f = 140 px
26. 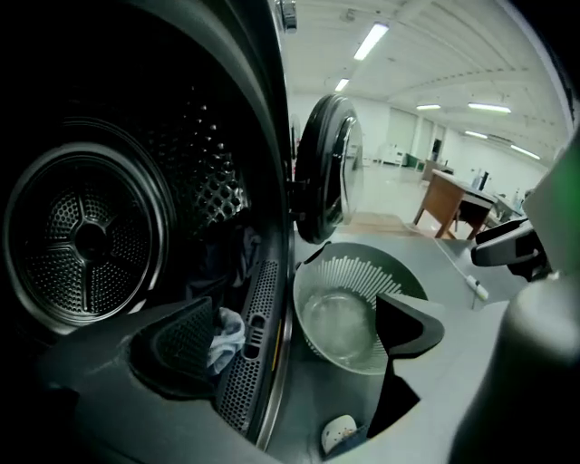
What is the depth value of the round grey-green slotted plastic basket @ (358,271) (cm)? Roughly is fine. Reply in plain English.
Approximately 45 cm.
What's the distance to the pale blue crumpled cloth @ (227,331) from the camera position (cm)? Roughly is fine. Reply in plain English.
About 17 cm.
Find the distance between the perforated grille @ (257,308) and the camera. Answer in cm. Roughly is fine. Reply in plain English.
I'd estimate 23 cm.
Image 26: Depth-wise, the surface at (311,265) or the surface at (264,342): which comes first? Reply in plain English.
the surface at (264,342)
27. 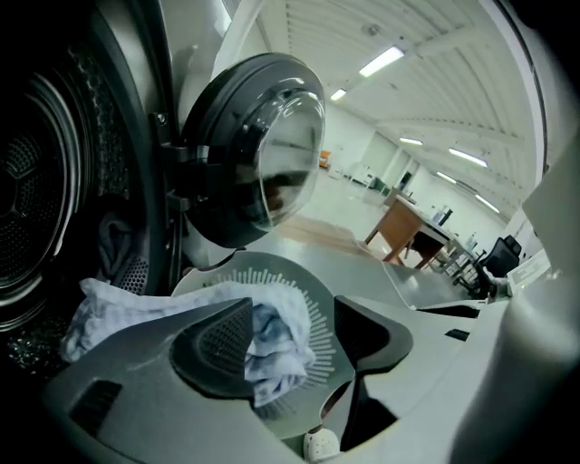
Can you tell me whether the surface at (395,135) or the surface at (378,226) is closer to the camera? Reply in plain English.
It's the surface at (378,226).
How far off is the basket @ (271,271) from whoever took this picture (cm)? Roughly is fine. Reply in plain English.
Close to 35 cm.
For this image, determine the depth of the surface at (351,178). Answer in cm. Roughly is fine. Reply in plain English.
Maybe 547 cm.
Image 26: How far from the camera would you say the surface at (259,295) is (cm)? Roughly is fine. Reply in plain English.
25 cm from the camera.
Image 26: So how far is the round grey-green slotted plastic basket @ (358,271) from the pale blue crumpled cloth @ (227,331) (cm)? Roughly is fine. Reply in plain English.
About 44 cm apart.
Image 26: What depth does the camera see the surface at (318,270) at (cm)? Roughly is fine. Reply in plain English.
Somewhere near 44 cm.
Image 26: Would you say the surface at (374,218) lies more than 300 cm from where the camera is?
Nope.
